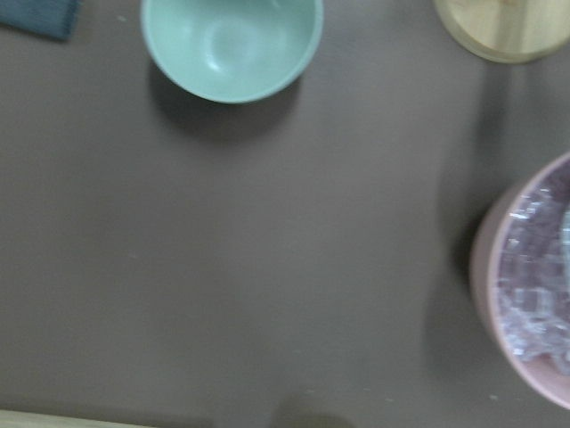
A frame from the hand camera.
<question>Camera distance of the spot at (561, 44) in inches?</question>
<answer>14.7 inches.</answer>
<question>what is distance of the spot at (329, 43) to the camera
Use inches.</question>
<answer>Around 14.4 inches.</answer>
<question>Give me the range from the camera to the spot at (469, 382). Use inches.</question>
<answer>The depth is 14.4 inches.</answer>
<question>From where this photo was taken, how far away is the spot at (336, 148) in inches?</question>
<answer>It's roughly 14.4 inches from the lens.</answer>
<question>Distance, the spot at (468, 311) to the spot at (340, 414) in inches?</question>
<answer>5.7 inches or so.</answer>
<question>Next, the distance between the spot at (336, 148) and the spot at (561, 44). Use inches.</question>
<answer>Around 9.0 inches, point to point.</answer>
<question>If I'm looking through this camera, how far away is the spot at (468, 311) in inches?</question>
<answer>14.5 inches.</answer>
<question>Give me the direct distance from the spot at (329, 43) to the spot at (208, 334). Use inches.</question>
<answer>Straight line: 11.0 inches.</answer>
